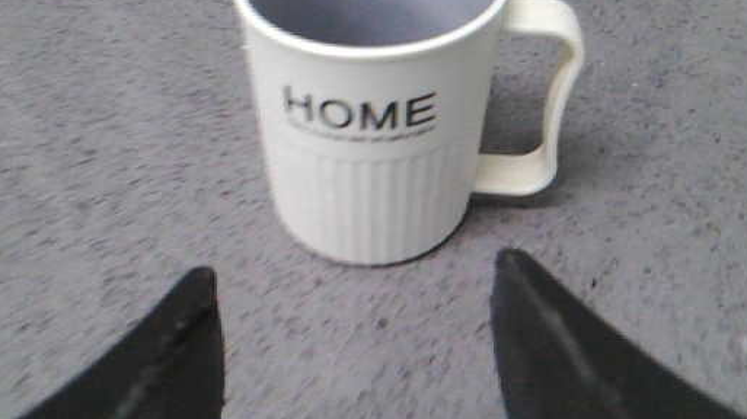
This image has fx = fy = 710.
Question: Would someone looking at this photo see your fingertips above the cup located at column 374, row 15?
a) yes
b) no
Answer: b

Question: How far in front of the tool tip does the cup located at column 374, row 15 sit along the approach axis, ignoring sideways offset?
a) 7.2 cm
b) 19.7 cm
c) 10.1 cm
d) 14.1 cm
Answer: d

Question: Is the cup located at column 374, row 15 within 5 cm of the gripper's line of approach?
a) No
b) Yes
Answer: b

